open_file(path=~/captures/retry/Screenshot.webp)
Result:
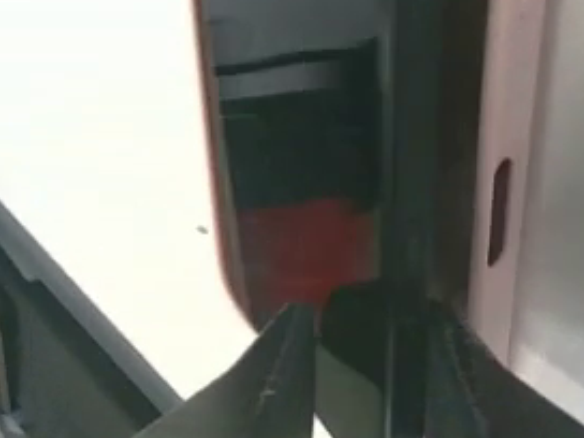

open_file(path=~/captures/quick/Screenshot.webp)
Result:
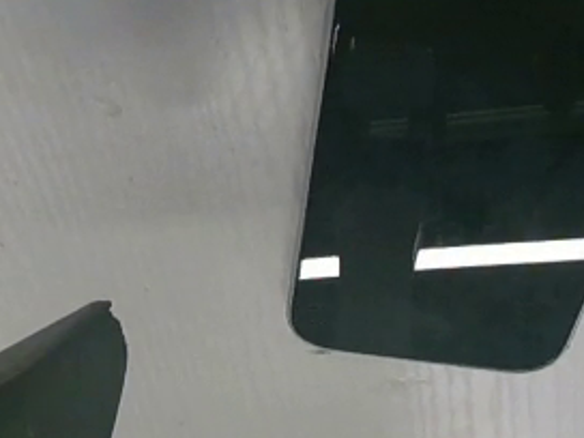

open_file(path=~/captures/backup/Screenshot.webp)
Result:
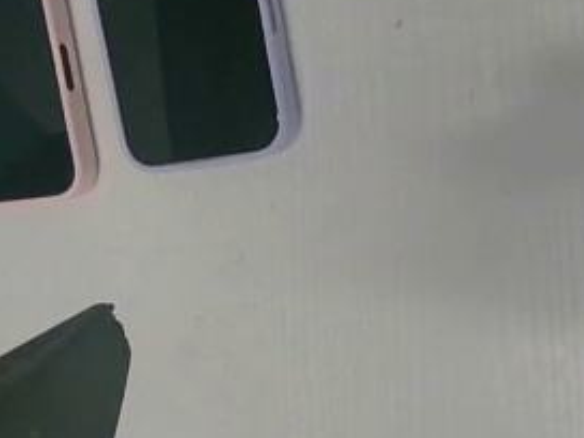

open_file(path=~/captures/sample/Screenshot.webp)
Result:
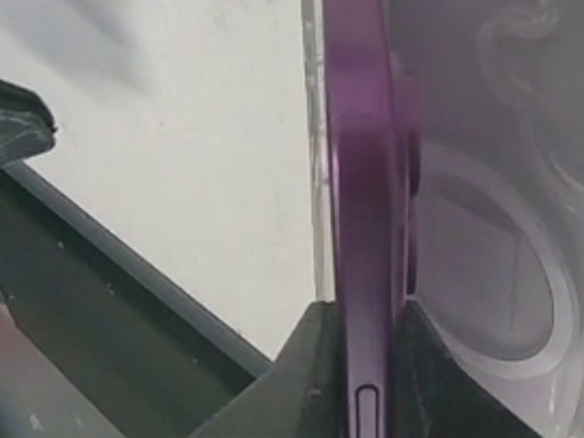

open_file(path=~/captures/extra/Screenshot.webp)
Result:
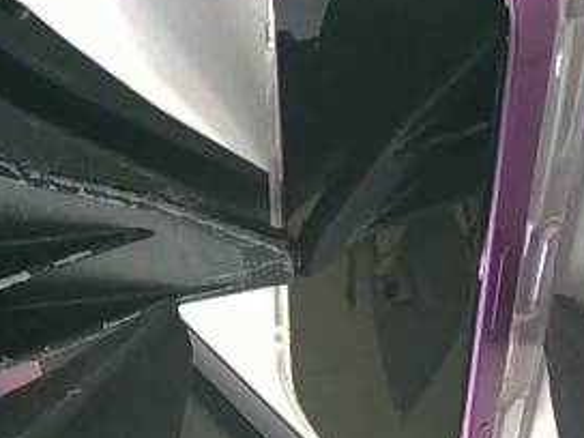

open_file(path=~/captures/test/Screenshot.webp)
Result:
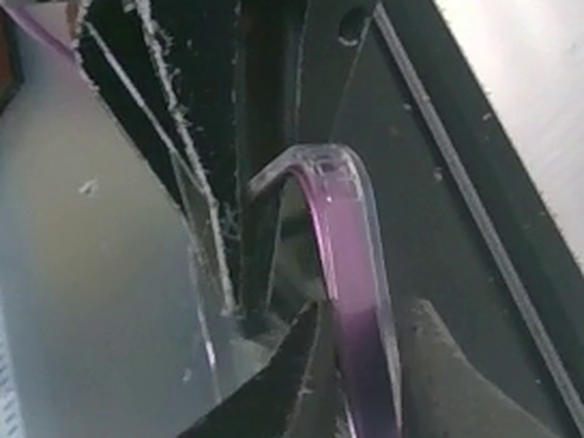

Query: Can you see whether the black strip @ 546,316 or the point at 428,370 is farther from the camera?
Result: black strip @ 546,316
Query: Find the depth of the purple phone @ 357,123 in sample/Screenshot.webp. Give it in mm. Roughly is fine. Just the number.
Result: 91
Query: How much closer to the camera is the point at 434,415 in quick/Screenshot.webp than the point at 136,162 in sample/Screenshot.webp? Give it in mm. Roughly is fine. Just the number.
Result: 41
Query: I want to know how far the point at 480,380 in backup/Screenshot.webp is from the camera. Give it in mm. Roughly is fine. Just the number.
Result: 306
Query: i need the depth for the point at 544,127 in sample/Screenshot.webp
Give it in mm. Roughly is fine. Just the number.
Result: 139
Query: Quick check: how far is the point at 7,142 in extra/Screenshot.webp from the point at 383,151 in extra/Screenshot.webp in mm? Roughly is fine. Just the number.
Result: 68
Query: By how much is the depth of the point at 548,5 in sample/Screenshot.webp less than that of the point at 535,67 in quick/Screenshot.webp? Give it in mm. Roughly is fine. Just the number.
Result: 37
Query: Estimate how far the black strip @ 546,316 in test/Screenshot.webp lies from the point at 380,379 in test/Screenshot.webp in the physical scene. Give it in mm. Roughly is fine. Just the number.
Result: 200
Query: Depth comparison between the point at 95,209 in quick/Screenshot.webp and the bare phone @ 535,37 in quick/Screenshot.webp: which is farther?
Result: point at 95,209 in quick/Screenshot.webp
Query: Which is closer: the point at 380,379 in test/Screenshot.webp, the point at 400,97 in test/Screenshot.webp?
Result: point at 380,379 in test/Screenshot.webp
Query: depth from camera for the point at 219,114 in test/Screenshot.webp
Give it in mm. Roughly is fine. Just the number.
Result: 176
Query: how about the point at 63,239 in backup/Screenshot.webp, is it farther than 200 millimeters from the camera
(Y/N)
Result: Y
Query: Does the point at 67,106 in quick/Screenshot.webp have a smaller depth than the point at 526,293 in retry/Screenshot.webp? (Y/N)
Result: N
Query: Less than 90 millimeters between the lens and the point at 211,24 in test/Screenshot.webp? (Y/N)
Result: N
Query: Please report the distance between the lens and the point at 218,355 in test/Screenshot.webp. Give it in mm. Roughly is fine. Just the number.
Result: 494
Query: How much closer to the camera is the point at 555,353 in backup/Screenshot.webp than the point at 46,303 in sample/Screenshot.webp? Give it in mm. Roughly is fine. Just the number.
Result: 148
